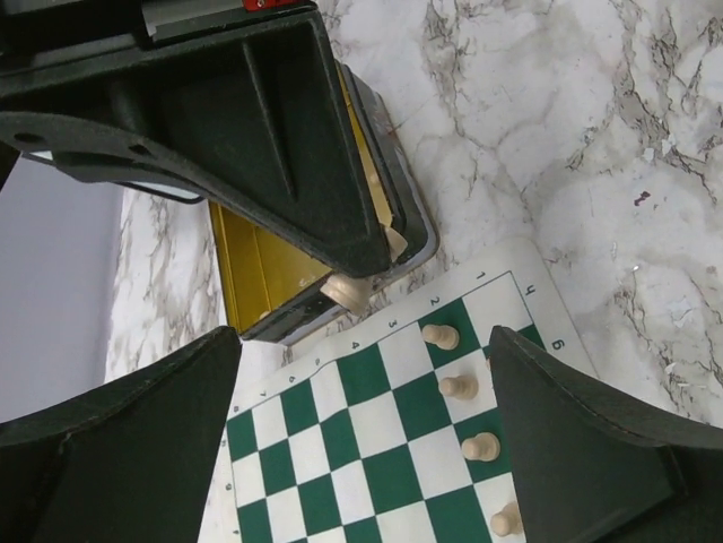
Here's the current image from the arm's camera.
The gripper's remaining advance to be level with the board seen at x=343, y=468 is 4.0 cm.
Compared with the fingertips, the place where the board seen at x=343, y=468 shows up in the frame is lower.
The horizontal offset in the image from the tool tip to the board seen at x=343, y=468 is 2.3 cm left.
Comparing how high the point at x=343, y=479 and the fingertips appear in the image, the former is lower.
